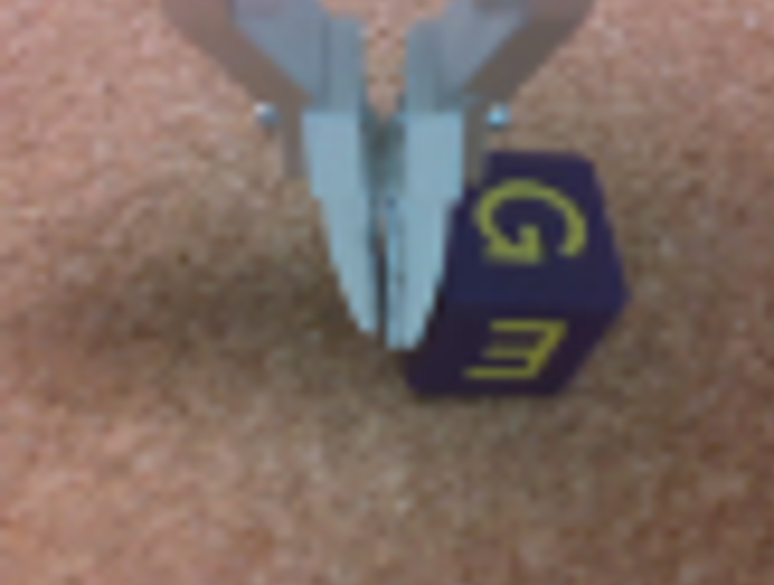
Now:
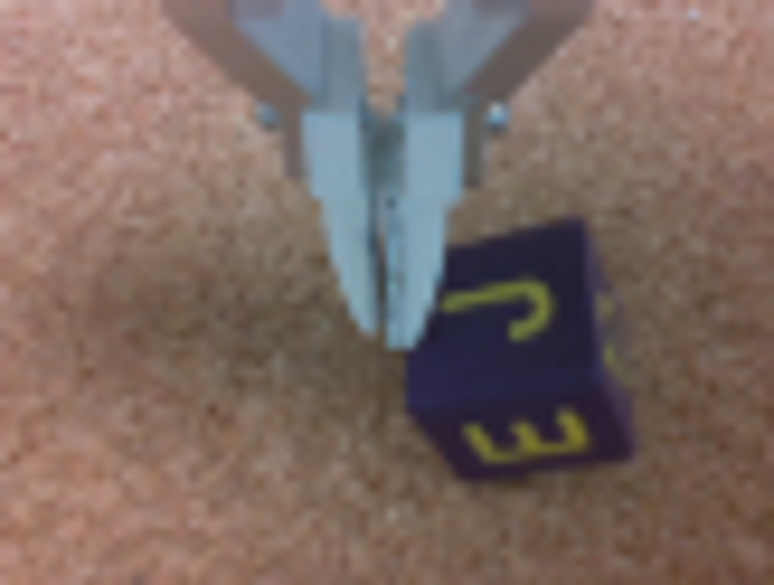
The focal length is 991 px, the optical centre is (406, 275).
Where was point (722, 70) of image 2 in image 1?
out of view
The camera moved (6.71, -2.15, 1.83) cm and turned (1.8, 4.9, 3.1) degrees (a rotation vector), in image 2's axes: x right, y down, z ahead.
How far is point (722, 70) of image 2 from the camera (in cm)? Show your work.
Same point in image 1: out of view, so can't triangulate
Estimated depth ≈ 26.3 cm
